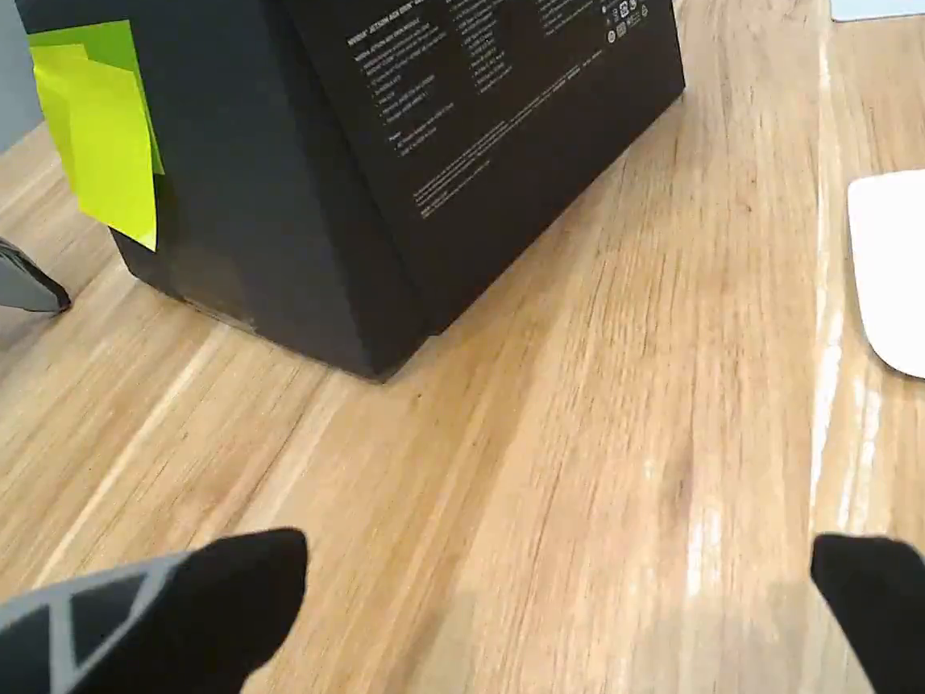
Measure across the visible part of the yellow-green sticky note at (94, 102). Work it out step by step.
Real span ≈ 9.1 cm
Edges: (76, 27), (125, 233)
Apparent span = √((125 - 76)² + (233 - 27)²) = 212 px
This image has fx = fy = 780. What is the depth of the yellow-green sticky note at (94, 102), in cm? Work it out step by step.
Depth = focal length · real span / apparent span = 780 · 9.1 / 212 = 33.5 cm
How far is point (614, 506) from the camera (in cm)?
22.8
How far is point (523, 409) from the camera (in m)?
0.269
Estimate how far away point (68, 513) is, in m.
0.288
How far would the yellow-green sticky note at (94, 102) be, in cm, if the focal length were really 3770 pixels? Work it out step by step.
Depth = focal length · real span / apparent span = 3770 · 9.1 / 212 = 161.8 cm
